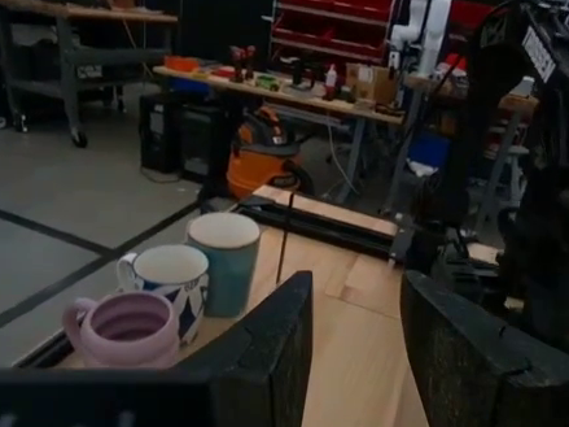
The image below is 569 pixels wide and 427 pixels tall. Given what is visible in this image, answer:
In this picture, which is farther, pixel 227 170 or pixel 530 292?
pixel 227 170

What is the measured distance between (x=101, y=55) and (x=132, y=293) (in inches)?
136.84

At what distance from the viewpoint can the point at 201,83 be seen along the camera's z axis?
306.2 centimetres

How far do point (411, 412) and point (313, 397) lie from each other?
0.409 ft

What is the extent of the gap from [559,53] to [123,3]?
13.026 feet

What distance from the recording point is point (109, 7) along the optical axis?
11.546ft

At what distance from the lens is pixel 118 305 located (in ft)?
1.420

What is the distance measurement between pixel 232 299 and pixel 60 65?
3.467 metres

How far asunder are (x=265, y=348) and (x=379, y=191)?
3.189m

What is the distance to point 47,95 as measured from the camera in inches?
138.26

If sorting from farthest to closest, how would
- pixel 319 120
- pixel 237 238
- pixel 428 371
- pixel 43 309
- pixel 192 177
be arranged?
pixel 319 120 → pixel 192 177 → pixel 43 309 → pixel 237 238 → pixel 428 371

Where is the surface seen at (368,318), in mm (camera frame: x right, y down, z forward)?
(110, 136, 535)

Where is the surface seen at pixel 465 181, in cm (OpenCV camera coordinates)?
(29.0, -5.2, 64.6)

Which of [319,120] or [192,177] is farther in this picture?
[319,120]

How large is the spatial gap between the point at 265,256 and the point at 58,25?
3219 millimetres

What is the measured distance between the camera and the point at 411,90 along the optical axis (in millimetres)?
2531

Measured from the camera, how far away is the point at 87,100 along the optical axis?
3.775m

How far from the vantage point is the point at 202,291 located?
491mm

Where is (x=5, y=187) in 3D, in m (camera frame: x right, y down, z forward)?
(-1.634, -0.151, 2.628)

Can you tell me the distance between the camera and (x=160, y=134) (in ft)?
9.777

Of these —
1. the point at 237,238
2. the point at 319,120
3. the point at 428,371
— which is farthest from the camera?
the point at 319,120

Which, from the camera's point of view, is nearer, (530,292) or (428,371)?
(428,371)

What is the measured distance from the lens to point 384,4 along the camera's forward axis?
11.099 ft
